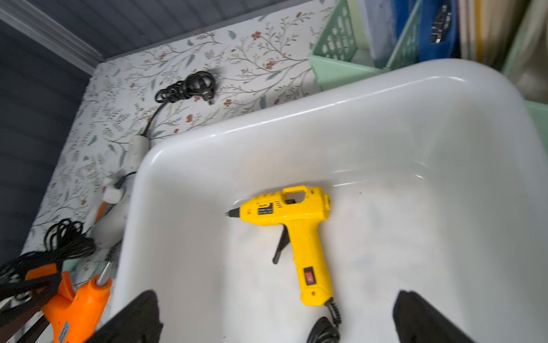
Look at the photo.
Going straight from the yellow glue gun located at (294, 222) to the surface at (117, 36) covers 68cm.
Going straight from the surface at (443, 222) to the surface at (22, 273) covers 46cm.
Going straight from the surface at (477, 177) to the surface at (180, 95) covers 45cm.
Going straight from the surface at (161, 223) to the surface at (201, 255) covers 6cm.
